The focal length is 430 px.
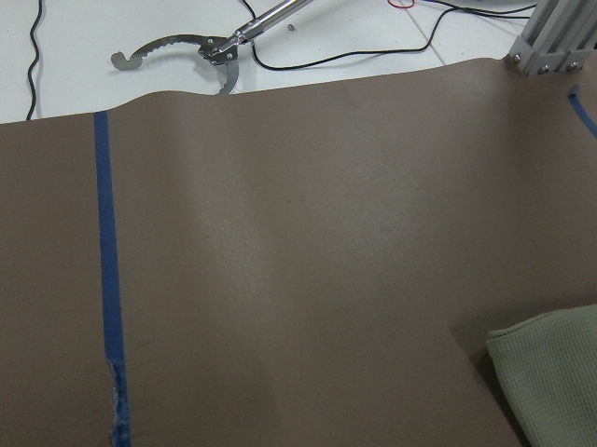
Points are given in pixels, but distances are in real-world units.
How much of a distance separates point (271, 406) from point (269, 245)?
100mm

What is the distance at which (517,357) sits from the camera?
250mm

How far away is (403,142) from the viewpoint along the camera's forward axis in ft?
1.136

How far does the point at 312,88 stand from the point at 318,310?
203 mm

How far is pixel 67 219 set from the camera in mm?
285

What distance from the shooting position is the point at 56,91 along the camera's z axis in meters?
0.495

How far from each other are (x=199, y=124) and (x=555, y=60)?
32.1 centimetres

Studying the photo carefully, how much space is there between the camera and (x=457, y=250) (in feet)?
0.962

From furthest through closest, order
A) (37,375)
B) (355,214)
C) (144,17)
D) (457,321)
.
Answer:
(144,17)
(355,214)
(457,321)
(37,375)

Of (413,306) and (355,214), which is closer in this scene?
(413,306)

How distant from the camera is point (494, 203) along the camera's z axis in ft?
1.045

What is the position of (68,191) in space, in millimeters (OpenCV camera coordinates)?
(-158, -24, 297)

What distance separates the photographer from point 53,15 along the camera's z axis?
1.874 ft

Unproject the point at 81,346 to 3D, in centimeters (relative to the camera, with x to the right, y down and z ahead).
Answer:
(-12.1, 6.8, 24.2)

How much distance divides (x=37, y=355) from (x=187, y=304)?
0.273 feet

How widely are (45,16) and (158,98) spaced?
14.08 inches

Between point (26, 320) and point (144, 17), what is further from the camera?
point (144, 17)

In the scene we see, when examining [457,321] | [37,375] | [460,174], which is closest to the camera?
[37,375]

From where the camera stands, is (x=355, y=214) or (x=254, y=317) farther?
(x=355, y=214)

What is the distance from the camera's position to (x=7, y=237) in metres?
0.275

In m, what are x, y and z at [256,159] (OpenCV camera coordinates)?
(-0.032, -0.050, 0.326)

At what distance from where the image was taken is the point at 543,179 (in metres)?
0.335

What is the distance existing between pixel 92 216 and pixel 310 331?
16.2cm
